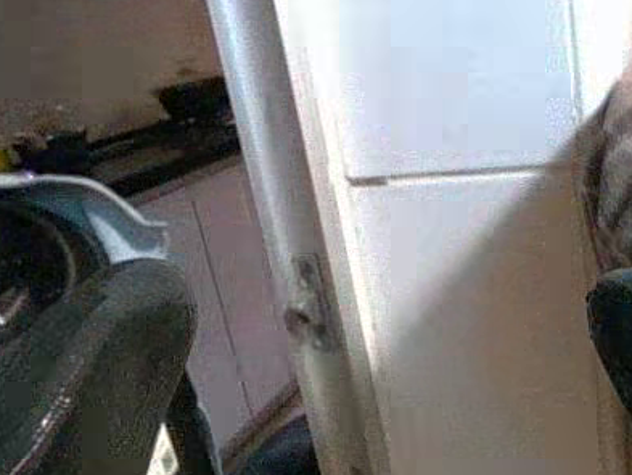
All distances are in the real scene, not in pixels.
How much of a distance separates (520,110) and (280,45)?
0.403 ft

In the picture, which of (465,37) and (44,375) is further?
(465,37)

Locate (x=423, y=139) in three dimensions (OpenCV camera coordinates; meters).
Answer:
(0.054, -0.049, 0.323)

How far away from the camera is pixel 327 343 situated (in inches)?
15.23

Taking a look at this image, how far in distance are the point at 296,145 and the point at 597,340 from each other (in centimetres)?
26.4

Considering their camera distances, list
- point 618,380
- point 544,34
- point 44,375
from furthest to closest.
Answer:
point 544,34
point 618,380
point 44,375

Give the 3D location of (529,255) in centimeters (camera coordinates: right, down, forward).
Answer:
(10.5, 0.9, 31.9)

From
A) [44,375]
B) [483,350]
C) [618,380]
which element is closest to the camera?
[44,375]

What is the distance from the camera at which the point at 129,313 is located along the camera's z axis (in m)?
0.08

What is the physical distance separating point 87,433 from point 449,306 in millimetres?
299

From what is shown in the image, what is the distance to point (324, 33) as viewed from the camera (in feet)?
1.06

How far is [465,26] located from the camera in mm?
295

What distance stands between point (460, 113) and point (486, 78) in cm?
2.1

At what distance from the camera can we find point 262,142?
14.03 inches

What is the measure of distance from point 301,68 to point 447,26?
0.247ft

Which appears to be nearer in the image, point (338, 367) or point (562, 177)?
point (562, 177)

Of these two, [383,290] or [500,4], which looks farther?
[383,290]

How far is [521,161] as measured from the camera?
30.5 centimetres

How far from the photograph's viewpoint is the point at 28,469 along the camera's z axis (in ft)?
0.19

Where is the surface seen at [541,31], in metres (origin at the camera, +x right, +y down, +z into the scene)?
(0.099, -0.090, 0.282)

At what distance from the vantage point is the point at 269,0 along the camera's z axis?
325mm

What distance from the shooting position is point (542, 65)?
286mm
